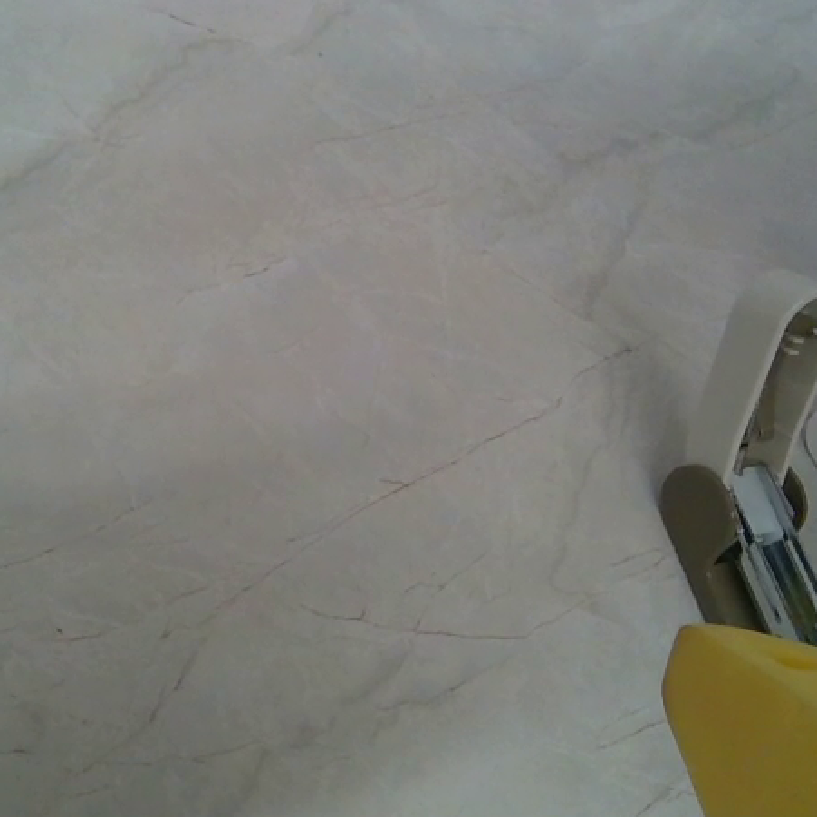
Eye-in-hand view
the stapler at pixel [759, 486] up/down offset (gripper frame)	down by 3.6 cm
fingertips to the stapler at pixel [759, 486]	16.4 cm
